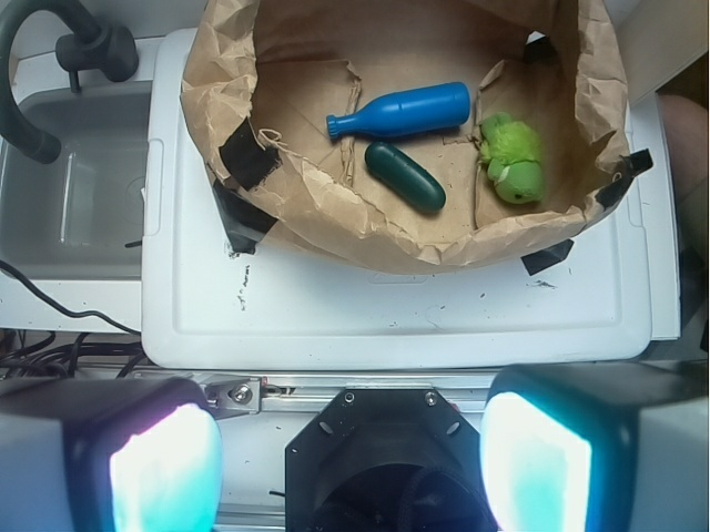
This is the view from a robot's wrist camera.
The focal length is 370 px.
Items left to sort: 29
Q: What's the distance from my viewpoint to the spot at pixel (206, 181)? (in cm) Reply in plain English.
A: Along the camera's viewing axis, the spot at pixel (206, 181) is 29.8 cm out.
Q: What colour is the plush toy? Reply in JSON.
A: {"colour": "green"}
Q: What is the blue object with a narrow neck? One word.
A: Bottle
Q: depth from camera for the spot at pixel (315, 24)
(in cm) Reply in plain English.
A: From the viewpoint of this photo, the spot at pixel (315, 24) is 28.4 cm away.
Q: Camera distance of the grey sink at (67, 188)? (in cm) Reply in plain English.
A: The grey sink at (67, 188) has a depth from the camera of 39.2 cm.
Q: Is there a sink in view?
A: Yes, there is a sink on the left.
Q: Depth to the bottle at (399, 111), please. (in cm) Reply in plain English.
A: Judging by eye, the bottle at (399, 111) is 27.2 cm from the camera.
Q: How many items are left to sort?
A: 29 items left
